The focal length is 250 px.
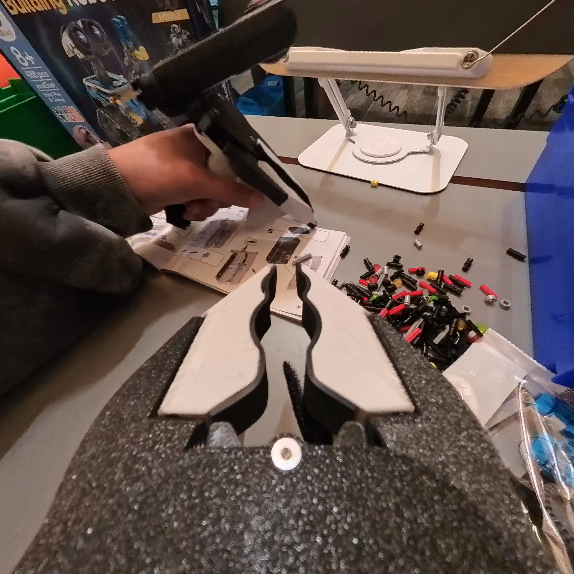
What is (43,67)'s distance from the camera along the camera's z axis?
1.268 ft

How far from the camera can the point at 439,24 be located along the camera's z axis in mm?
225

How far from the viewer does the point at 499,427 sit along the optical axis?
0.526 ft

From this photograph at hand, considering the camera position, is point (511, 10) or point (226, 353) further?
point (511, 10)

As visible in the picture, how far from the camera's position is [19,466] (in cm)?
18.6

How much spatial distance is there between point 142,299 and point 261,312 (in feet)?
0.75

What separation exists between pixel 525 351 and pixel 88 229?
361 millimetres

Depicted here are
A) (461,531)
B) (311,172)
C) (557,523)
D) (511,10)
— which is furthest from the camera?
(311,172)

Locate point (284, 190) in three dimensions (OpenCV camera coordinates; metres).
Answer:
(-0.002, -0.094, 0.249)

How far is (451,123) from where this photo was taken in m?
1.89

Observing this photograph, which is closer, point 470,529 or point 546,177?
point 470,529

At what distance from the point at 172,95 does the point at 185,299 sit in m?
0.17

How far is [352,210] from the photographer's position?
0.33 m

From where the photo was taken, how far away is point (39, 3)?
0.32 meters

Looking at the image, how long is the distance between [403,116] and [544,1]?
7.498ft

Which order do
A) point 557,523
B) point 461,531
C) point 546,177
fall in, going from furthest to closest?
1. point 546,177
2. point 557,523
3. point 461,531

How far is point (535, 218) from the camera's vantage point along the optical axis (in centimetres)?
25.9

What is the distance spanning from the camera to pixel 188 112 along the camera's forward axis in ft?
0.67

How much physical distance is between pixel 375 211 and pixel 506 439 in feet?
0.84

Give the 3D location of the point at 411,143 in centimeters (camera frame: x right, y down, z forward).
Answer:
(19.6, -22.5, 40.2)

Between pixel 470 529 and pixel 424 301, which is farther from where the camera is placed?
pixel 424 301

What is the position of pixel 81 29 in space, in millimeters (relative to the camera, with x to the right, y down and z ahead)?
(-264, -331, 336)

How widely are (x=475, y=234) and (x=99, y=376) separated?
40.1 cm
